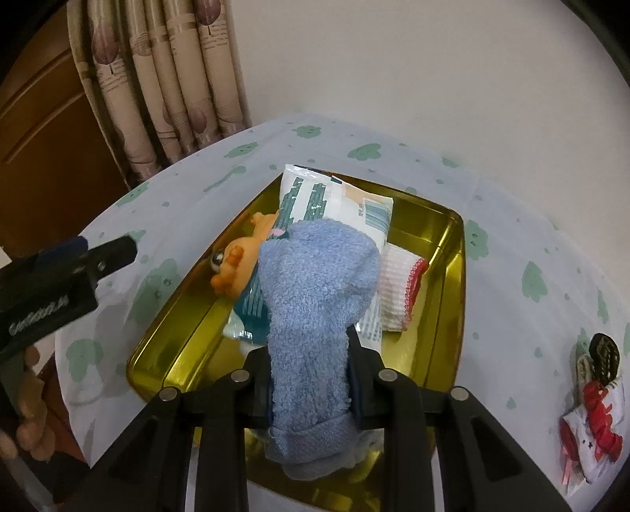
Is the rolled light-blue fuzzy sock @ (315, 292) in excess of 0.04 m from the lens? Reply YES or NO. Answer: YES
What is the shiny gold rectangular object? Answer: A metallic gold tray
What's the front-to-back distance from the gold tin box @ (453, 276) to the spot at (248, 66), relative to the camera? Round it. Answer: Roughly 0.31 m
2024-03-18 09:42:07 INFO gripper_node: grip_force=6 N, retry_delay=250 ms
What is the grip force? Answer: The grip force is 6 N.
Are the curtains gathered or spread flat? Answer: Gathered in folds
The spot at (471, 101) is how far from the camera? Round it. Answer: Roughly 0.23 m
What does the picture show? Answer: A black gripper holds a blue fuzzy cloth item over a gold tray containing an orange toy, a packet and a white cloth item, on a table with a green-patterned white cover.
